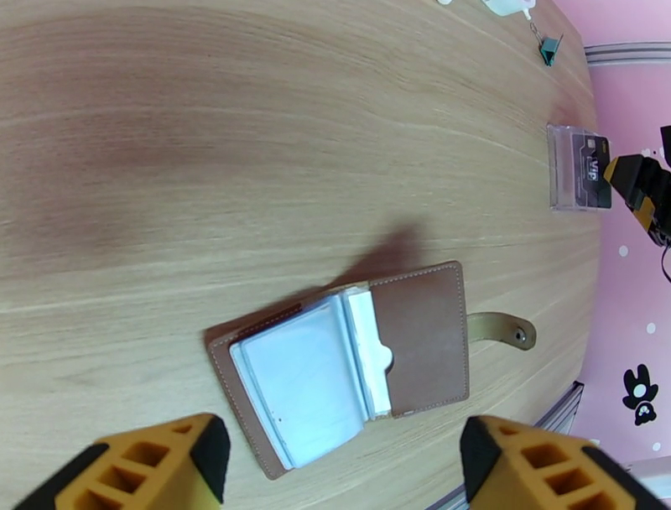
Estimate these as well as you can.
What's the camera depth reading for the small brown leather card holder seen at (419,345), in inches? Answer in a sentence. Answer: I'd say 8.4 in.
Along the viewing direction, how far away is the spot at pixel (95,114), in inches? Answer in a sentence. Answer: It's roughly 4.8 in from the lens.
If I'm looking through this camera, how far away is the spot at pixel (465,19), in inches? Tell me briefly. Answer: Depth: 9.7 in.
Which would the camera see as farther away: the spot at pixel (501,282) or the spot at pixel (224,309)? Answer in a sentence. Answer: That would be the spot at pixel (501,282).
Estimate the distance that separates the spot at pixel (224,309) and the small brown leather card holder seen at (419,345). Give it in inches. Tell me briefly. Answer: Just about 4.7 in.
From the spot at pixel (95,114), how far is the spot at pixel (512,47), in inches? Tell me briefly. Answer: Straight line: 15.2 in.
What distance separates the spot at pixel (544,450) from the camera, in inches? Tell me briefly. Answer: Depth: 2.6 in.
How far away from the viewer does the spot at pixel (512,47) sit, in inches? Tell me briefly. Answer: About 11.5 in.
